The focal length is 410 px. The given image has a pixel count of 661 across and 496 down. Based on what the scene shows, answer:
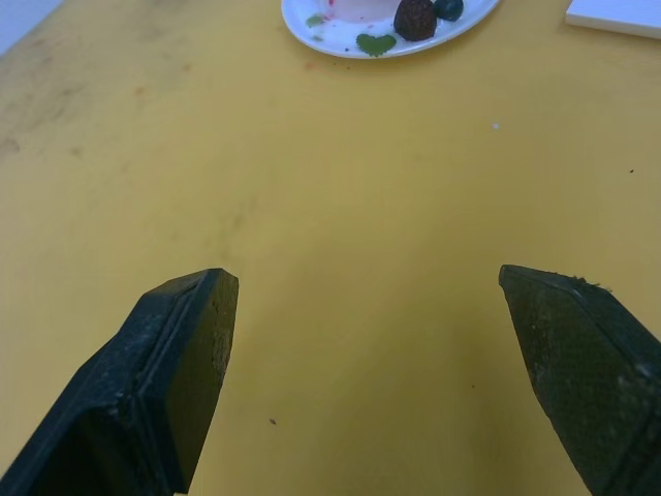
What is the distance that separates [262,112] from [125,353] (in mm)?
168

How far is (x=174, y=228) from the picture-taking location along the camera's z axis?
0.605 ft

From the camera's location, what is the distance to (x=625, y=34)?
0.174 m

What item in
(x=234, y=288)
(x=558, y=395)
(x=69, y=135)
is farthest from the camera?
(x=69, y=135)

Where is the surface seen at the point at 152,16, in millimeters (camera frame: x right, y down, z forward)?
(-122, -161, 278)

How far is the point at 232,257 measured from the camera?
0.553 feet

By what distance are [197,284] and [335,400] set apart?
0.175 ft

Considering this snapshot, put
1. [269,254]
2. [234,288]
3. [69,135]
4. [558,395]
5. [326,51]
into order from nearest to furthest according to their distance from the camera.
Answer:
[558,395] → [234,288] → [269,254] → [326,51] → [69,135]

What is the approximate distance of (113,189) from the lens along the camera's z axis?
20.6 centimetres

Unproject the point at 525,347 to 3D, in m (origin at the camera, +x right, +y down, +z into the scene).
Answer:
(0.044, 0.022, 0.090)

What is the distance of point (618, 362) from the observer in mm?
62

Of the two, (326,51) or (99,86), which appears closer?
(326,51)

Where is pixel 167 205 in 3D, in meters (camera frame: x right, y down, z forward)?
(-0.076, -0.021, 0.192)

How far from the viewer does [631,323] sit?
67 millimetres

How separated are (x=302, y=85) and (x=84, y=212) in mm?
128

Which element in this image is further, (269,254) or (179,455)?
(269,254)

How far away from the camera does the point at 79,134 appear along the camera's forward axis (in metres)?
0.235

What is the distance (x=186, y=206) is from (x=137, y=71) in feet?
0.396

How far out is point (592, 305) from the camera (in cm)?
7.1

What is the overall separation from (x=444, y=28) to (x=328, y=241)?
0.114 m

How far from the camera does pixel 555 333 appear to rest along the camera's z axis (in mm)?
78

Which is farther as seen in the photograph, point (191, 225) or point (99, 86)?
point (99, 86)
